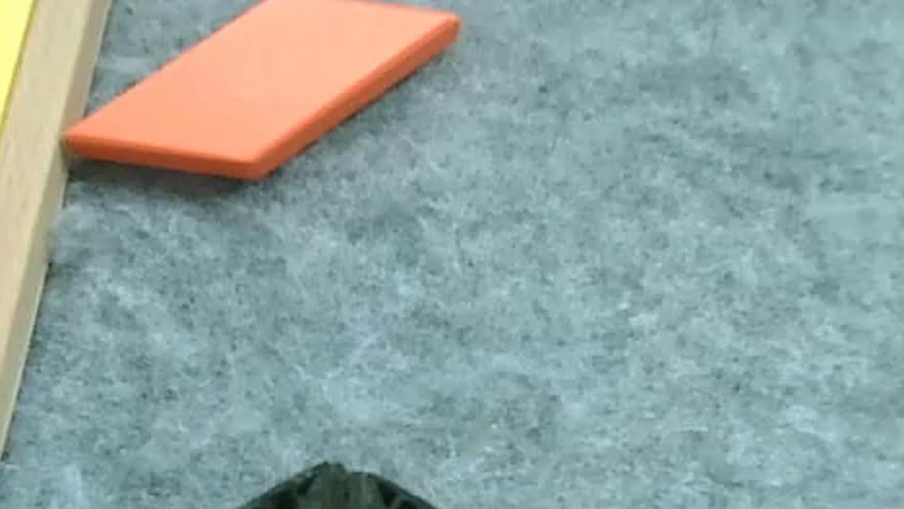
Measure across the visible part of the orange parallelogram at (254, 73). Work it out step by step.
True size ≈ 2.7 cm
Edges: (223, 26), (304, 147)
Apparent size = √((304 − 223)² + (147 − 26)²) = 146 px
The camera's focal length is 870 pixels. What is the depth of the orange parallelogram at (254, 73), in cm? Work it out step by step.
Distance = focal length × true size ÷ apparent size = 870 × 2.7 ÷ 146 = 16.1 cm
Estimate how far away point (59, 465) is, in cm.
15.2
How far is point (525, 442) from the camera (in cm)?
15.6
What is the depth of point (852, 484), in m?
0.156
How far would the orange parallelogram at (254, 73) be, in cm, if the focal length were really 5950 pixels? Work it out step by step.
Distance = focal length × true size ÷ apparent size = 5950 × 2.7 ÷ 146 = 110.0 cm
